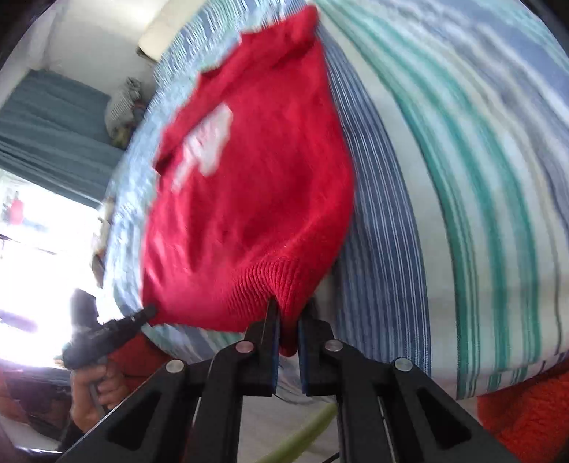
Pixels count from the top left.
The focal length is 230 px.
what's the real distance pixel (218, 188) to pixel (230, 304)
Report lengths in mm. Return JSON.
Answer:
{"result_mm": 96}
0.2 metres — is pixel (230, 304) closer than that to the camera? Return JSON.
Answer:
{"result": true}
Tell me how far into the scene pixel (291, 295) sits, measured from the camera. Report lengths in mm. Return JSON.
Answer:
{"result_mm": 96}
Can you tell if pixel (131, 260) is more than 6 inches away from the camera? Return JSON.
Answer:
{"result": true}
